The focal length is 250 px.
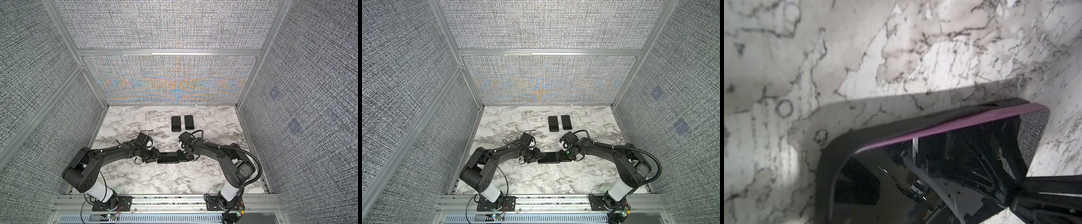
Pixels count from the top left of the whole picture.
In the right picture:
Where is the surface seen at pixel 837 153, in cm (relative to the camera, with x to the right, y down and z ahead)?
(-2.2, 1.3, 8.1)

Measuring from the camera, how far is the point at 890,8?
0.287 feet

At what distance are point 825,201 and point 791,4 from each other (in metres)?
0.06

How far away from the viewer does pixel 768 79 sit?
6.6 cm

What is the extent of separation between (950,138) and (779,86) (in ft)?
0.24

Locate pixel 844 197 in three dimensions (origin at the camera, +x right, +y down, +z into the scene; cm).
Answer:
(-2.0, 2.8, 8.3)

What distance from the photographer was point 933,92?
11.7 centimetres

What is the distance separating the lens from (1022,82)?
0.18 metres

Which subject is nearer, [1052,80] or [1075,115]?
[1052,80]

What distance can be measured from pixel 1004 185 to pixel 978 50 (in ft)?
0.27

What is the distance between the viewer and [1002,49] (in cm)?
14.6

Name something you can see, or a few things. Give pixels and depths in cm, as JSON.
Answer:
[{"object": "black phone case", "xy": [823, 171], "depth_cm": 8.1}]

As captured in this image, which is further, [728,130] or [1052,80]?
[1052,80]

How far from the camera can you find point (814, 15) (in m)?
0.07

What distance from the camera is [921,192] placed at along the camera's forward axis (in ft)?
0.37

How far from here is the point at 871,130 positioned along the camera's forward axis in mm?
93

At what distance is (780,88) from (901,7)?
0.05 metres

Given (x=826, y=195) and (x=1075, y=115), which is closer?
(x=826, y=195)
